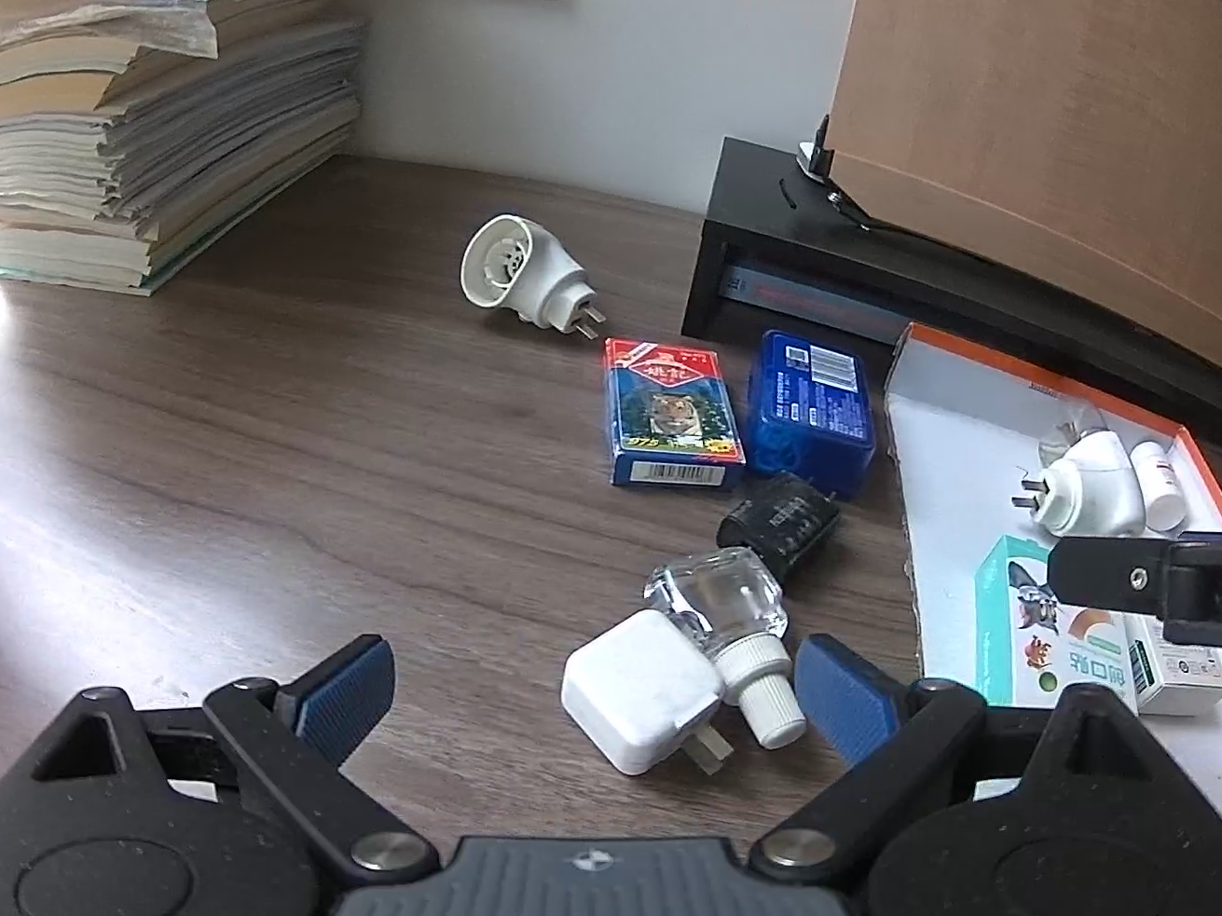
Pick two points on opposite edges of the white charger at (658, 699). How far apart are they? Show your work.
Actual size ≈ 4.4 cm
Edges: (600, 749), (706, 659)
Size in the image = √((706 - 600)² + (749 - 659)²) = 139 px
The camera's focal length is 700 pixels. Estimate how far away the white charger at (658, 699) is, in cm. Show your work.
Distance from the camera = focal length · actual size / size in the image = 700 · 4.4 / 139 = 22.2 cm
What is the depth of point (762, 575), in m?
0.250
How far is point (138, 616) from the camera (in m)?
0.225
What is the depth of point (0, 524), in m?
0.239
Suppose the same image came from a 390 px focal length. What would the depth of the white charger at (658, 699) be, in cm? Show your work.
Distance from the camera = focal length · actual size / size in the image = 390 · 4.4 / 139 = 12.3 cm
